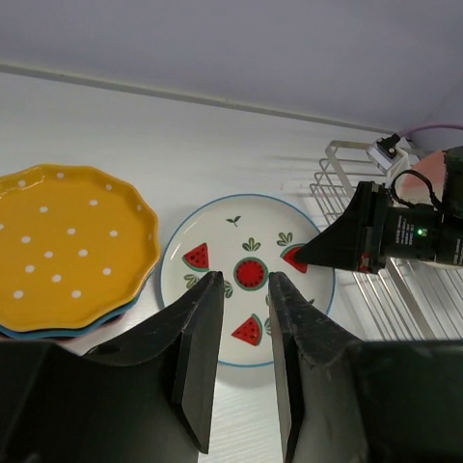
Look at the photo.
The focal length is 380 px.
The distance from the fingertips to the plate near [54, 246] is 296 mm.
